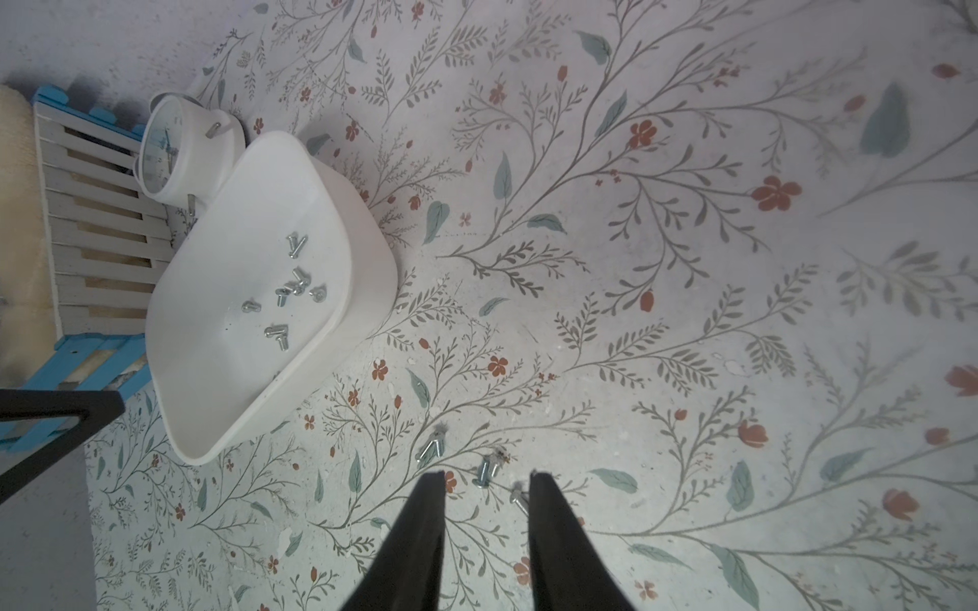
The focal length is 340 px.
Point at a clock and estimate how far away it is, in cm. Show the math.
Pixel: (191, 147)
Edges: (169, 204), (204, 107)
Apparent size = sqrt((204 - 169)**2 + (204 - 107)**2) = 103 px
Physical size ~ 9.8 cm
Distance from the camera = focal length * physical size / apparent size = 340 * 9.8 / 103 = 32.3 cm
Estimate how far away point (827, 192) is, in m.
0.17
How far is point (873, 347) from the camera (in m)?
0.16
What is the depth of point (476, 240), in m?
0.25
